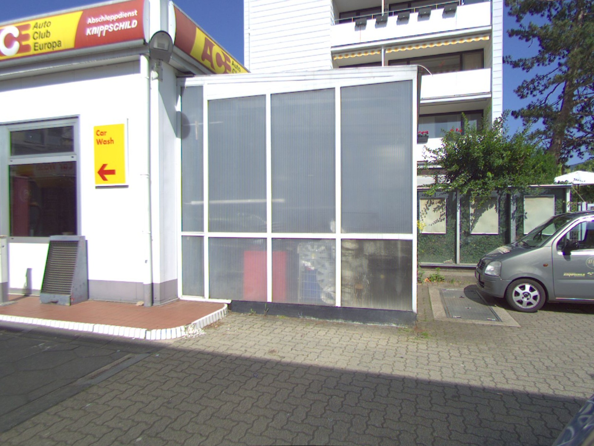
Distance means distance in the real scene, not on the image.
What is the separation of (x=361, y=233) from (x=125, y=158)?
3704 mm

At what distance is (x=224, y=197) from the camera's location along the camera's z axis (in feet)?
18.4

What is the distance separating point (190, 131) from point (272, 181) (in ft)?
5.34

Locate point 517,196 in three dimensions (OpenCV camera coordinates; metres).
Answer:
(5.05, -0.57, 8.34)

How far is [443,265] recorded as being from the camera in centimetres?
887

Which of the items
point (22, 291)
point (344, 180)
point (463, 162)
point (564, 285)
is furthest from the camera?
point (463, 162)

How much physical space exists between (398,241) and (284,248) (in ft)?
5.41

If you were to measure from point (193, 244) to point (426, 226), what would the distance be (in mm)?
5828

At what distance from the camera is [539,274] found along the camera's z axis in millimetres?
5880

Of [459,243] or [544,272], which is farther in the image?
[459,243]

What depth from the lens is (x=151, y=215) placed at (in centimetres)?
556

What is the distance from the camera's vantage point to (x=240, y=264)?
18.6 feet

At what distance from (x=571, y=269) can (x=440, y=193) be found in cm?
374

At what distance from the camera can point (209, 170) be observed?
226 inches

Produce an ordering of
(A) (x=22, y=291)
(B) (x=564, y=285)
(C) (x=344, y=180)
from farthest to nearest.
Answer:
(A) (x=22, y=291) > (B) (x=564, y=285) > (C) (x=344, y=180)

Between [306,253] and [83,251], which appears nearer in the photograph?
[306,253]

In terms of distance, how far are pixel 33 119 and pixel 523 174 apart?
32.5 feet

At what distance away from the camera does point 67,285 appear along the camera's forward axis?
5.69m

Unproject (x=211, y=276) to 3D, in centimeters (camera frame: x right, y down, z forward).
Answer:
(-134, 80, 578)

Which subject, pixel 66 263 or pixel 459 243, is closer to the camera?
pixel 66 263

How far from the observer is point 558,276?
225 inches

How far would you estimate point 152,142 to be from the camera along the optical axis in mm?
5542

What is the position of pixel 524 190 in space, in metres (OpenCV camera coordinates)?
(5.30, -0.74, 8.48)
